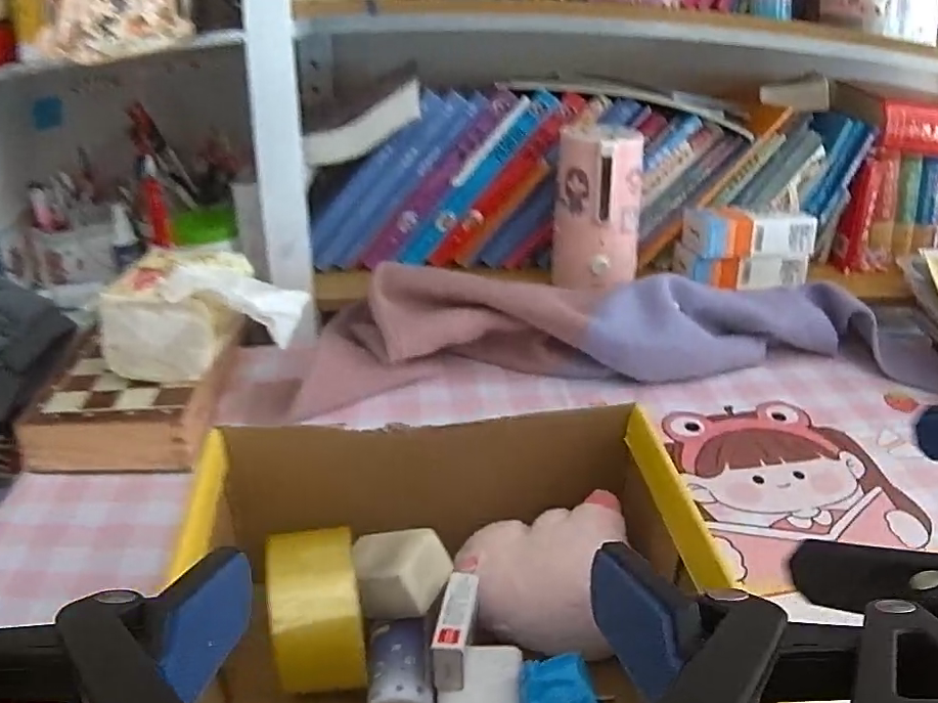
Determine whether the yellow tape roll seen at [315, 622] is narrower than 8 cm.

yep

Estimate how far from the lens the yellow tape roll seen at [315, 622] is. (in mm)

around 342 mm

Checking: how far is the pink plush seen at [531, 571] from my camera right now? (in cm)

around 39 cm

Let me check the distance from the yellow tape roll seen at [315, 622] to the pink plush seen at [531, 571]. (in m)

around 0.12 m

